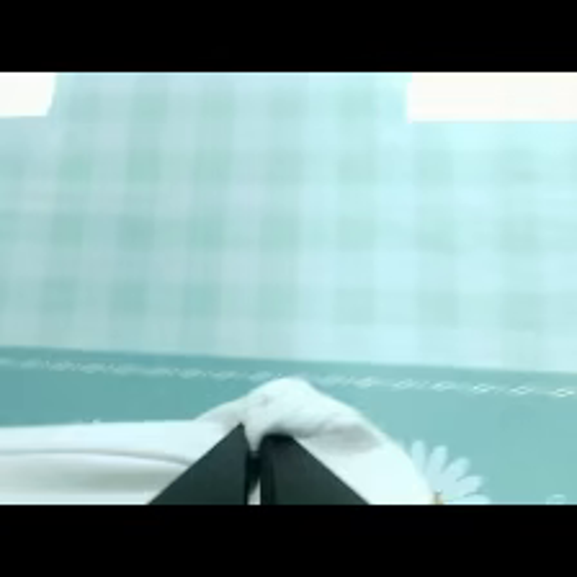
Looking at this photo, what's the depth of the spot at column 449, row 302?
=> 60.2 centimetres
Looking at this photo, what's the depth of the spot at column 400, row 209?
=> 63.5 centimetres
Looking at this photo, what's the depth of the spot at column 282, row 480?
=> 14.8 centimetres
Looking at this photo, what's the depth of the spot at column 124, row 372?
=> 61.4 centimetres
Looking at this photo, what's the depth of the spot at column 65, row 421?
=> 61.2 centimetres
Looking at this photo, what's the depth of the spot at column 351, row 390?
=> 57.9 centimetres
